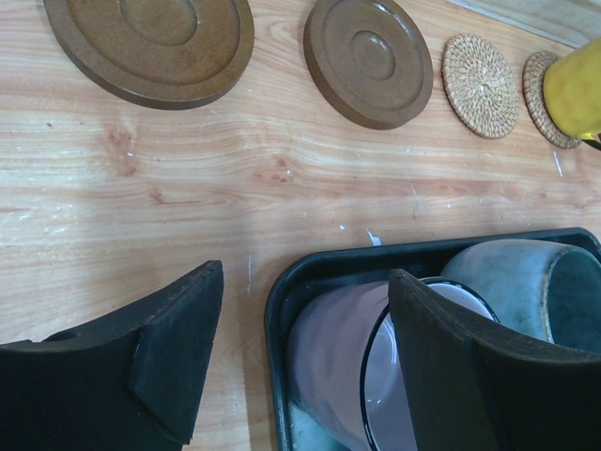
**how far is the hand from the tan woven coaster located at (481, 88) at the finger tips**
275 mm.

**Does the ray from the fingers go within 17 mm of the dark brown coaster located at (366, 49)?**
No.

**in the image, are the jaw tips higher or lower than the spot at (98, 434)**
Higher.

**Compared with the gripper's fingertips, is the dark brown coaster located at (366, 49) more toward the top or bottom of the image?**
Top.

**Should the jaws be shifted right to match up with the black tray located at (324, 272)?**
Yes.

